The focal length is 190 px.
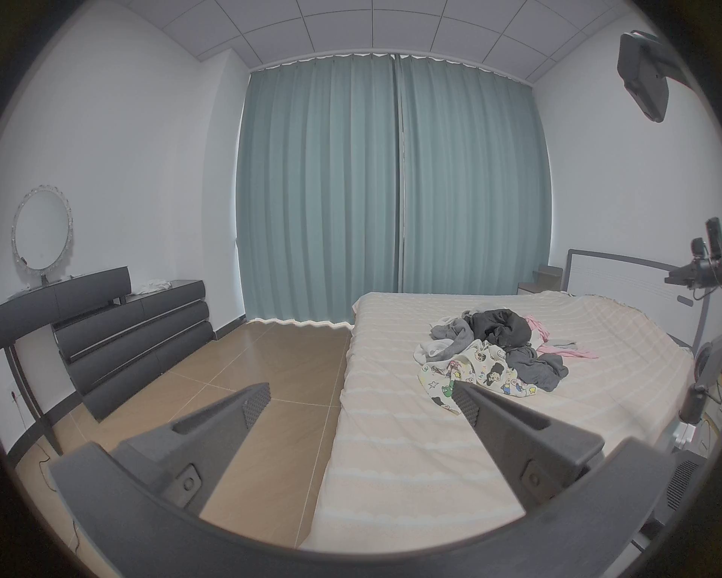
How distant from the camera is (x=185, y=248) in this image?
1.302 metres

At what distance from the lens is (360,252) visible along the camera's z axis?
169.5 cm

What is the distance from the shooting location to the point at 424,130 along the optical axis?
4.631 feet

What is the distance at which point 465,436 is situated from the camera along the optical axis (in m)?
0.306

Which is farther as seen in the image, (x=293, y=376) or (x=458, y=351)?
(x=293, y=376)

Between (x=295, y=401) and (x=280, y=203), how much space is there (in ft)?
5.333

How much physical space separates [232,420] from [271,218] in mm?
1943

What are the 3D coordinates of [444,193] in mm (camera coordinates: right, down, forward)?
(741, -837, 1534)

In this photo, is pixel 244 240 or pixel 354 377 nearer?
pixel 354 377

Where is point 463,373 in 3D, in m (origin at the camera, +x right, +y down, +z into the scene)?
(0.280, 0.232, 0.465)

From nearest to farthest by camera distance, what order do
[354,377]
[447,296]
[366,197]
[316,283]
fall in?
1. [354,377]
2. [447,296]
3. [366,197]
4. [316,283]

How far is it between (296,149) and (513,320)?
6.667ft

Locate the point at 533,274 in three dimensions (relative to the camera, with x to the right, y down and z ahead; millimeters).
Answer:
(1915, -159, 1707)

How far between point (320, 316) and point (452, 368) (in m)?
1.553

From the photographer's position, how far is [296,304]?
1895mm

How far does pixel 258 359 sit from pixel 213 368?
0.340 meters

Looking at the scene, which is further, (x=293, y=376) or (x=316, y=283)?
(x=316, y=283)

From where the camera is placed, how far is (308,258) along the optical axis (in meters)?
1.765

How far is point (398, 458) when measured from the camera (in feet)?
0.913

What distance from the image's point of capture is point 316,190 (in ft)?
5.287

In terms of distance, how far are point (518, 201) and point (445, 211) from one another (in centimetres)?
83.8

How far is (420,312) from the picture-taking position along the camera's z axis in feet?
3.463

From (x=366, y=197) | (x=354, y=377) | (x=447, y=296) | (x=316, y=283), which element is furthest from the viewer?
(x=316, y=283)
